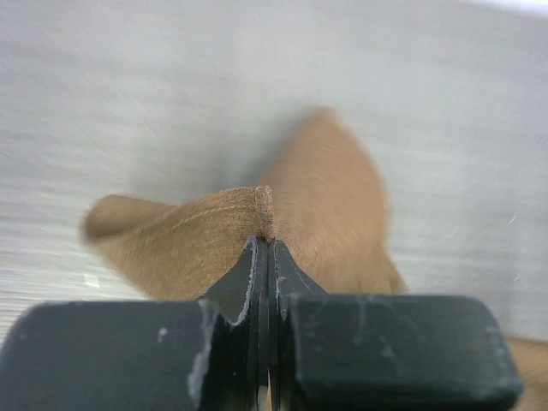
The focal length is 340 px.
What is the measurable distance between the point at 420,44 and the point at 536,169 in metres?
0.20

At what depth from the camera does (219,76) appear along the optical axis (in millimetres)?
344

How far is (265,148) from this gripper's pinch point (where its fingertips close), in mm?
209

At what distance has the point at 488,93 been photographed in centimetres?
39.2

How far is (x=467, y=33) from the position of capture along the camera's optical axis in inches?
15.61

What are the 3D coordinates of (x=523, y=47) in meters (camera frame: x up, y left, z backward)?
(0.195, -0.304, -0.407)

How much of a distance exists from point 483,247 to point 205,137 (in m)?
0.32

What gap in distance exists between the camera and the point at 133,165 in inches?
12.61

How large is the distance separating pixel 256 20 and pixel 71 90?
0.656ft

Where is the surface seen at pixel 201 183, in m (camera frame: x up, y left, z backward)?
(0.023, 0.072, -0.329)

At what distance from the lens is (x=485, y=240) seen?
1.215 ft

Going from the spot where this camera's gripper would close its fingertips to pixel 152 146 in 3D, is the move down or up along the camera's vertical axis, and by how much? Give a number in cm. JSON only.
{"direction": "up", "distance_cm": 7.7}

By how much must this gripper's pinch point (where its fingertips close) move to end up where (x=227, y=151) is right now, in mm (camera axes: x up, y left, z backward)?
(74, 44, -187)

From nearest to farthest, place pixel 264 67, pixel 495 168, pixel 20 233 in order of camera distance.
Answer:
pixel 20 233 < pixel 264 67 < pixel 495 168

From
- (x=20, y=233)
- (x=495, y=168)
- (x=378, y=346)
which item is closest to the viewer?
(x=378, y=346)

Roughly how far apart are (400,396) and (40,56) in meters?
0.41

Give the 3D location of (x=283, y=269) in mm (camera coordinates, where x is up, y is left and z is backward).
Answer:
(-19, -3, -105)

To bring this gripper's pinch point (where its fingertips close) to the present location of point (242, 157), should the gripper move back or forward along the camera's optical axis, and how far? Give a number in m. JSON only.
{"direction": "forward", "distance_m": 0.189}

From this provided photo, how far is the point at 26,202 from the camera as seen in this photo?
30.2 centimetres

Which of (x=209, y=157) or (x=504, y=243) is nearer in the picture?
(x=209, y=157)

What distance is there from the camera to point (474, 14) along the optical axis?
401 mm

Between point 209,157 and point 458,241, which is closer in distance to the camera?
point 209,157

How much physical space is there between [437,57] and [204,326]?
443mm

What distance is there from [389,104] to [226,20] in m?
0.20

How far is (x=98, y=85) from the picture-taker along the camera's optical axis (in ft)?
1.06

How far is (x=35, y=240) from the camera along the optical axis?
0.30 m

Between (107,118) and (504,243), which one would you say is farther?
(504,243)
